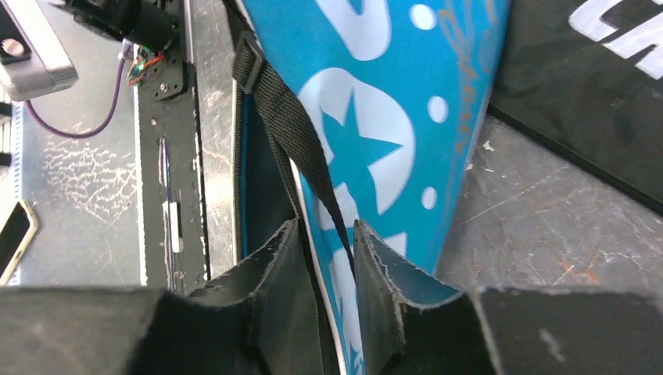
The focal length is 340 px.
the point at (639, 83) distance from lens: 0.240 m.
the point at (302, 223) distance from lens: 0.142 m.
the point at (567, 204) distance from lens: 0.282 m.
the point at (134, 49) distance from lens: 0.546 m.
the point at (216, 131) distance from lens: 0.458 m.
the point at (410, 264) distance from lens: 0.094 m.
